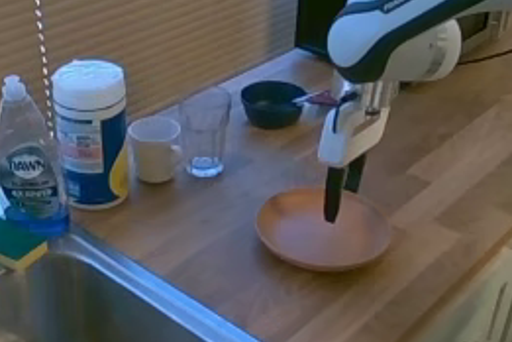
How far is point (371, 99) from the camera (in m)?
1.087
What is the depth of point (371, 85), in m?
1.080
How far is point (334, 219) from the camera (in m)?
1.140
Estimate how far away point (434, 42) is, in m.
0.978
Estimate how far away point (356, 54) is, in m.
0.951
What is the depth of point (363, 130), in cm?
112.6
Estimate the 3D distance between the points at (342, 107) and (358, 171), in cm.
17.3
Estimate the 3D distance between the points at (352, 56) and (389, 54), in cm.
4.3
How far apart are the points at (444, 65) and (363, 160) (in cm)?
23.0
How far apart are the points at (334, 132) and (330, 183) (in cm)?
9.4
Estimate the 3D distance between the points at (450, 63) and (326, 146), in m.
0.188
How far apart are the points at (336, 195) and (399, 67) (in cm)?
22.9
